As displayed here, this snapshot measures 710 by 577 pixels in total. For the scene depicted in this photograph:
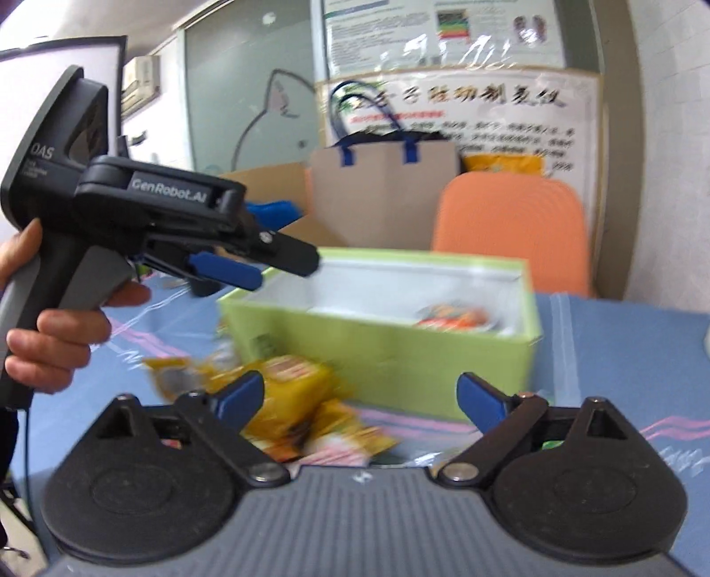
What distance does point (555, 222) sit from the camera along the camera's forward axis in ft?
2.025

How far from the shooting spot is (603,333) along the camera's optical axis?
0.329 m

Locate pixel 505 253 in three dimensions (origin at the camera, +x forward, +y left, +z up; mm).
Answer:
(667, -304, 97)

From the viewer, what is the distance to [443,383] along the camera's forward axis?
0.234 m

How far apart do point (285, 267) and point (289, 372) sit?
94 millimetres

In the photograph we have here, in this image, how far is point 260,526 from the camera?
0.134 feet

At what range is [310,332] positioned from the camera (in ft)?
0.863

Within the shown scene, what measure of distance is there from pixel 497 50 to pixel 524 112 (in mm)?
214

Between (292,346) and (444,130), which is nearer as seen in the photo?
(292,346)

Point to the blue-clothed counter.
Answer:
(621,351)

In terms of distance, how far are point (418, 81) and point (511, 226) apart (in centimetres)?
60.7

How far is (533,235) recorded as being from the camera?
0.639m

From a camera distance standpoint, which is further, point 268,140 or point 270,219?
point 268,140

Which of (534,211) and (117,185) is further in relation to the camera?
(534,211)

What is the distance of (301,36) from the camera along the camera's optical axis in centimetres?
96.2

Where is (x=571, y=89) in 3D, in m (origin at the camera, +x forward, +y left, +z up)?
(0.687, -0.608, 0.615)

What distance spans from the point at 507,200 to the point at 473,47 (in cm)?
56.6

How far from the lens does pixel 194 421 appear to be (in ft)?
0.229
